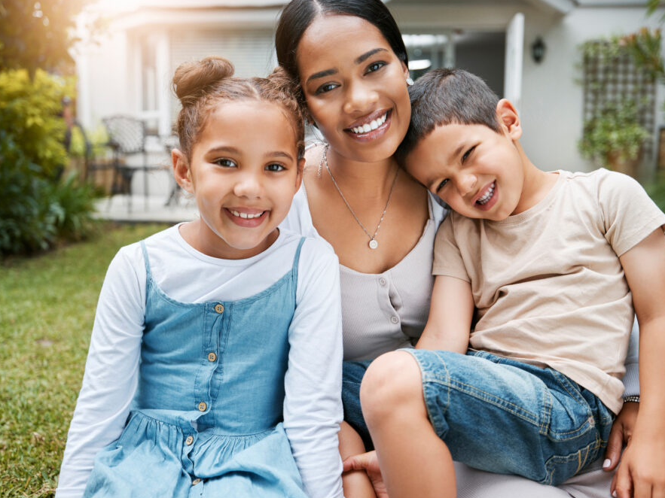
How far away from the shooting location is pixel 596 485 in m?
1.40

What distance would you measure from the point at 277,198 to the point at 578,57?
8250 mm

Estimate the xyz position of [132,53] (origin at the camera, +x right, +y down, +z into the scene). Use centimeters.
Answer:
(-327, -320, 975)

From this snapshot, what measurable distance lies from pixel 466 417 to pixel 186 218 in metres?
6.05

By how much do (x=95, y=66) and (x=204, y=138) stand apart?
9660 millimetres

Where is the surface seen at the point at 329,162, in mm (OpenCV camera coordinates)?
(-10, -276, 1924)

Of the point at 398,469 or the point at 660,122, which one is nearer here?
the point at 398,469

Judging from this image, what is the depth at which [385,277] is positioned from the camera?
5.54ft

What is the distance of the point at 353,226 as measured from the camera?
1.82 m

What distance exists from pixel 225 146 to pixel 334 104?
378mm

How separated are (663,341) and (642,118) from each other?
8.16 m

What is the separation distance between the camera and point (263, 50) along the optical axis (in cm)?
934

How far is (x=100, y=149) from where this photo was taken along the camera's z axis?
8.77 meters

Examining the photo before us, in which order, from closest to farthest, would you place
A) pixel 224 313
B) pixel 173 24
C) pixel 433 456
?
pixel 433 456 < pixel 224 313 < pixel 173 24

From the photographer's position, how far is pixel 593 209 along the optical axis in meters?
1.50

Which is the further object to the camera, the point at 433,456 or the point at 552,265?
the point at 552,265

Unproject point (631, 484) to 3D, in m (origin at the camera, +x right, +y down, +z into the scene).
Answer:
(0.63, 0.50, 1.28)

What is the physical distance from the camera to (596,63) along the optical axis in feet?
27.7

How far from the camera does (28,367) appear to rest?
99.0 inches

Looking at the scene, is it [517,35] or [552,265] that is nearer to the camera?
[552,265]

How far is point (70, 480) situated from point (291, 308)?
627 mm

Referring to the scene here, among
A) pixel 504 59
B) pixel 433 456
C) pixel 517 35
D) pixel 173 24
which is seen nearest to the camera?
pixel 433 456

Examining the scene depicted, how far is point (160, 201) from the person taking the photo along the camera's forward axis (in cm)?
904
